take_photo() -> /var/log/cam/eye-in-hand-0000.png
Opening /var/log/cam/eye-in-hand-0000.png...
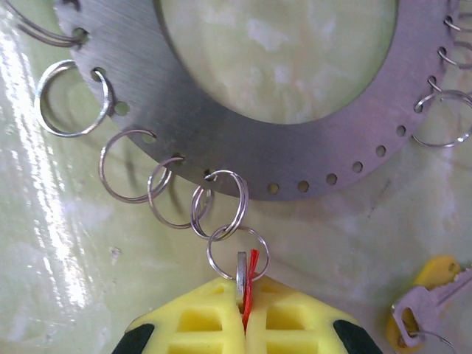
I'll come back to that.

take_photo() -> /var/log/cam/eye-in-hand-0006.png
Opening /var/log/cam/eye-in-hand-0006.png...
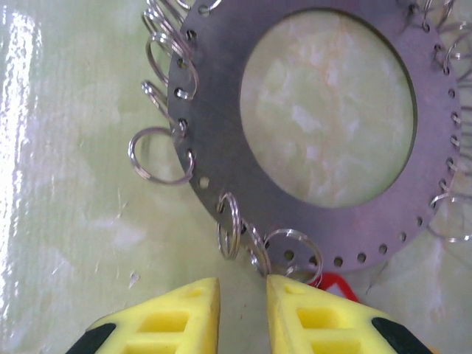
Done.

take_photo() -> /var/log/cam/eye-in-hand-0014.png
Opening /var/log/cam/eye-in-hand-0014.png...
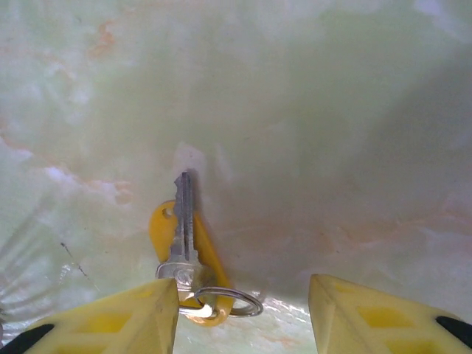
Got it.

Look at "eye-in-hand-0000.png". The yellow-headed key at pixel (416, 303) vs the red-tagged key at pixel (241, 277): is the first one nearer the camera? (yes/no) no
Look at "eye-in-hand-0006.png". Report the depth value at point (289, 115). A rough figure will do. around 12 cm
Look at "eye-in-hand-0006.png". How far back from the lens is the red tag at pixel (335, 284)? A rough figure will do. around 12 cm
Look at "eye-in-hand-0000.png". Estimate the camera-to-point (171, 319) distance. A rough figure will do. around 7 cm
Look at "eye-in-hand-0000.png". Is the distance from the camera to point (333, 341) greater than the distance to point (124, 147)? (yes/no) no
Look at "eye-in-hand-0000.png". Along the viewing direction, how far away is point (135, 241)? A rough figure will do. around 10 cm
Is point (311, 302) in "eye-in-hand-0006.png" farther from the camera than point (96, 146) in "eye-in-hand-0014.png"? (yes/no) no
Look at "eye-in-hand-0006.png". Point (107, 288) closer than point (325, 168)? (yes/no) yes
